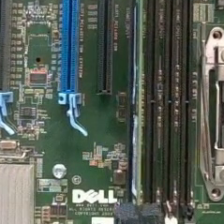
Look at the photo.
Depth to the point at 82,31, please.

22.2cm

how far away is the point at 82,101 from the camera in this shot

22.4cm

How far from the camera would you say the ram at pixel 137,102 is?

19.9cm

How far is the motherboard at pixel 53,164 to the ram at pixel 137,102?

6.6cm

Quick one: depth of the motherboard at pixel 53,164?

22.6cm

Give me the depth of the point at 214,183.

22.3cm

Estimate the distance between the camera and the point at 199,184.

22.6cm

Can you tell how far the point at 112,42 is from the camera?

21.9cm

